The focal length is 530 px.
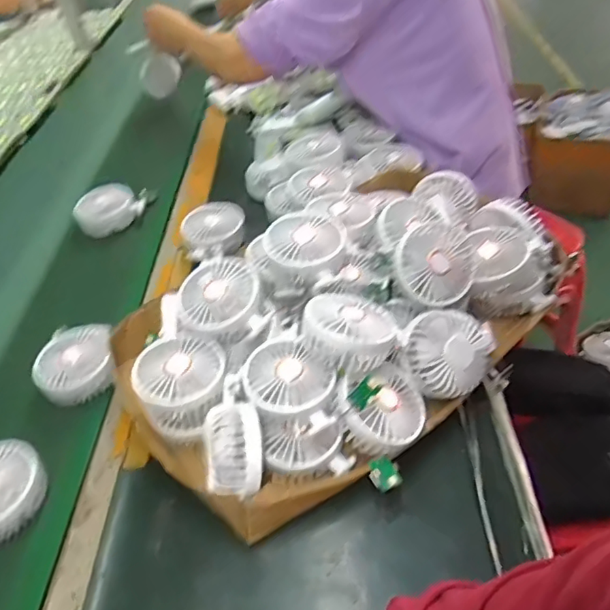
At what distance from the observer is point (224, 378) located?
1.682 feet

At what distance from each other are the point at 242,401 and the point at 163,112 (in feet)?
2.602

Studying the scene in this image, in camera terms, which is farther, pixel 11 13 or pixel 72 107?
pixel 11 13

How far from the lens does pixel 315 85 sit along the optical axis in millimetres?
975

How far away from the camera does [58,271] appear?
795 millimetres

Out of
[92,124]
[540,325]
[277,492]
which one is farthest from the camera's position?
[540,325]

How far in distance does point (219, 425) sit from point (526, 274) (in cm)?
37.2

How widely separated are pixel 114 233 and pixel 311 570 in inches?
23.20

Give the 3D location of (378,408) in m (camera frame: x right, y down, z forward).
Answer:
(0.068, 0.096, 0.492)

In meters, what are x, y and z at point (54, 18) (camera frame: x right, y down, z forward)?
(-0.726, -0.830, 1.536)

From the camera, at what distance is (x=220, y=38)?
805 millimetres

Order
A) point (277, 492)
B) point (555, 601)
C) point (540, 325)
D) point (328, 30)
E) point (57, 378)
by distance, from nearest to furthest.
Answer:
point (555, 601), point (277, 492), point (57, 378), point (328, 30), point (540, 325)

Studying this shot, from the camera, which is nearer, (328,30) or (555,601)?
(555,601)

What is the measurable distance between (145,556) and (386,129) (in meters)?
0.709

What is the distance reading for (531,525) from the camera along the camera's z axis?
0.468m

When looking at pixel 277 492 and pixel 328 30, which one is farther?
pixel 328 30

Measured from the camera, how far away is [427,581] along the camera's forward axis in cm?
46.6

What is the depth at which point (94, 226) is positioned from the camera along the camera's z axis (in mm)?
824

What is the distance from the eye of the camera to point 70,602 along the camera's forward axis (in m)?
0.453

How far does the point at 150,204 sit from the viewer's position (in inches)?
34.44

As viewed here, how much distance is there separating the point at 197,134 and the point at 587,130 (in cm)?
118.1

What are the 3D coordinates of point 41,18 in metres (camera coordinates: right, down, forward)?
(-0.767, -0.832, 1.543)

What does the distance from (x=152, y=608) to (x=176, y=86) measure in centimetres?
96.5
